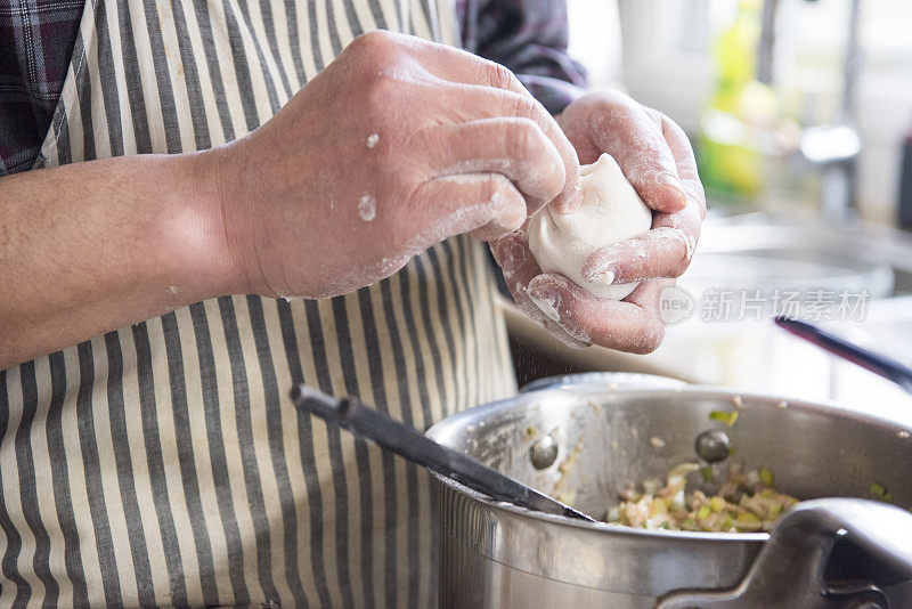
Check whether the distance from the camera to point (312,453) exceeds 2 m. True or false?
False.
Estimate the distance between the camera and the white dough ball at pixel (589,226). Give it in m. Leave out the unit.
0.609
In terms of depth, which comes first from the camera: point (145,203) or point (795,378)?
point (145,203)
From where this photo was taken, how far away is point (347,484) in m? Leave out the unit.
0.682
Report the point-to-point distance between the white dough ball at pixel (589,226) and point (145,203). Give it in m. Leave out the unit.
0.181
